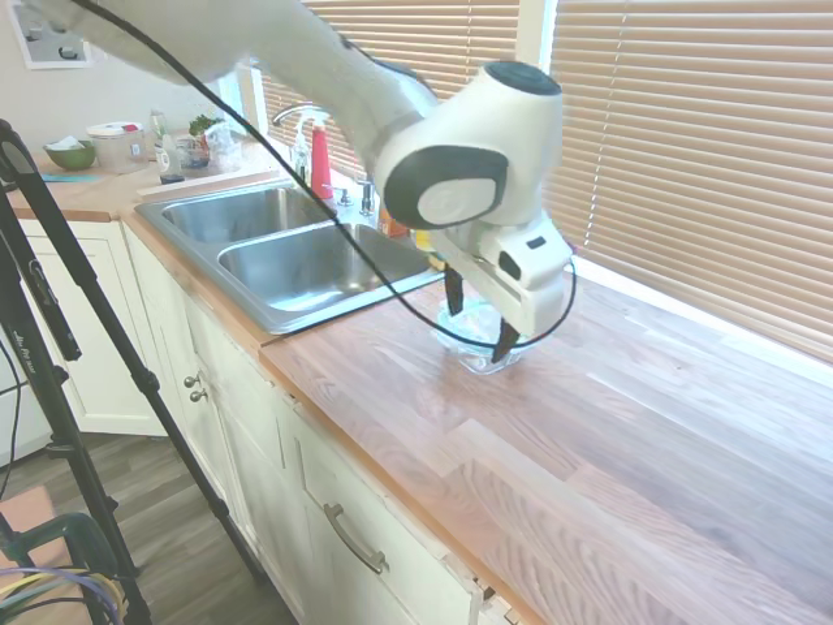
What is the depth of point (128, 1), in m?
0.259
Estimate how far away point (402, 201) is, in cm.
42.5
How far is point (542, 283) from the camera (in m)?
0.511
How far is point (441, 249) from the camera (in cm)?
63.3
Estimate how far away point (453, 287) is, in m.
0.661
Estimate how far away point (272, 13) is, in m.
0.326
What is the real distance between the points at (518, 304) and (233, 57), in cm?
34.8
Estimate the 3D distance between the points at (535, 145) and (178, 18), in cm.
27.9
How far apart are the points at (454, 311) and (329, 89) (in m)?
0.332
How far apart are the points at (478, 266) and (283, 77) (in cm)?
27.5
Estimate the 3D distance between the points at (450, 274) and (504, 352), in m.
0.118
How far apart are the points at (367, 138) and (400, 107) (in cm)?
3.8
